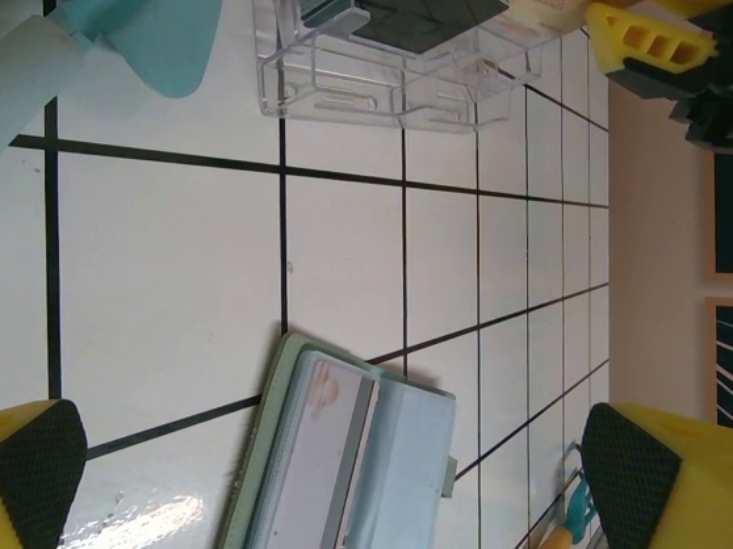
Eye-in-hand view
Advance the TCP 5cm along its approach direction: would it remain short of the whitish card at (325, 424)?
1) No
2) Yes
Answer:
2
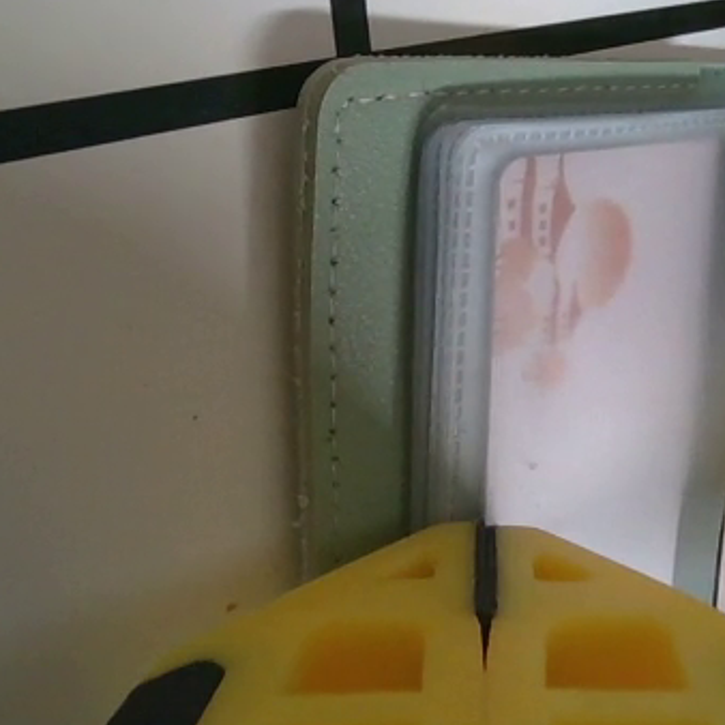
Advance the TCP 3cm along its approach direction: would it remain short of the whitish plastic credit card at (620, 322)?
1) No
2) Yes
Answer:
1
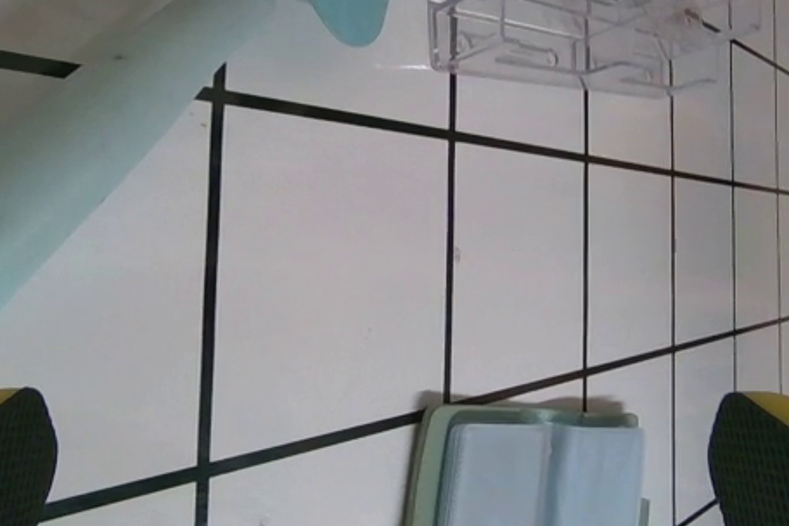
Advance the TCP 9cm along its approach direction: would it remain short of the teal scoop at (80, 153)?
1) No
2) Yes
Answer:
1
